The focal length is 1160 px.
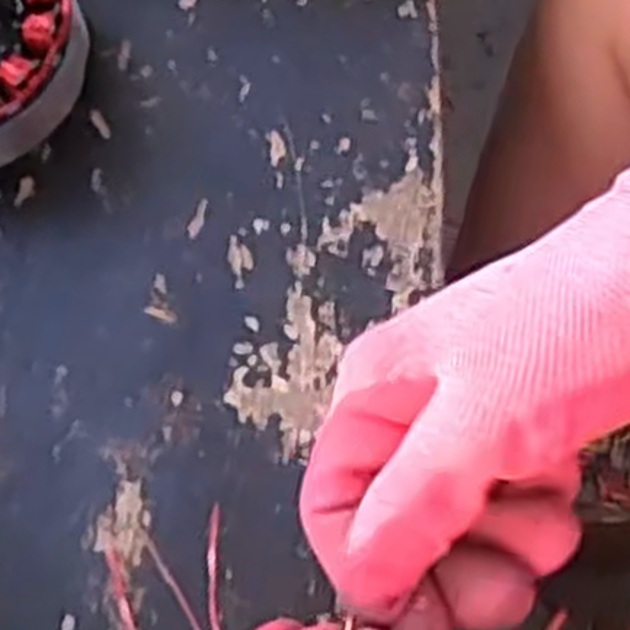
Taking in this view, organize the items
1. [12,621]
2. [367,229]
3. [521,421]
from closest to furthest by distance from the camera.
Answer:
1. [521,421]
2. [12,621]
3. [367,229]

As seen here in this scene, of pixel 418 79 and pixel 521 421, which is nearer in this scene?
pixel 521 421

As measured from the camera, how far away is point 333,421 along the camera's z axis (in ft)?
0.986

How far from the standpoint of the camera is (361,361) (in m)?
0.300

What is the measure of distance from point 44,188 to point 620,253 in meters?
0.205

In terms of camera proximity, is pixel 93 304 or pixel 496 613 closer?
pixel 496 613

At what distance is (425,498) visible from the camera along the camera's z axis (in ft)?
0.895

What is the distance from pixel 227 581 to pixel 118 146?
15.0 cm

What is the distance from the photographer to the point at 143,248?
0.383m

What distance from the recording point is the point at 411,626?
284 millimetres

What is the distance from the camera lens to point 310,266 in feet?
1.238

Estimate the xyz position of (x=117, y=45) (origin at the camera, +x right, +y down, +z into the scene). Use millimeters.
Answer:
(-72, -97, 412)

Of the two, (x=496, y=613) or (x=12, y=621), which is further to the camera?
(x=12, y=621)

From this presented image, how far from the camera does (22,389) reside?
36.9 cm

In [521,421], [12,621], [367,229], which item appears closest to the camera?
[521,421]

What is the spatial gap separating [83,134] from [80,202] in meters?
0.026

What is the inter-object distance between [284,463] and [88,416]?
6.3 centimetres

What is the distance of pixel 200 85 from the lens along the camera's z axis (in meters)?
0.403

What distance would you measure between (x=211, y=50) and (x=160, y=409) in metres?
0.132

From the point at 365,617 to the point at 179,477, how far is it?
3.62 inches

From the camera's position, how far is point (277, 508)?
0.351 m

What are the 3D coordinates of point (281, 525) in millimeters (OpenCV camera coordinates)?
(-10, 61, 349)

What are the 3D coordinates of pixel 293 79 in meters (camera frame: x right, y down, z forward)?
(-0.008, -0.083, 0.402)
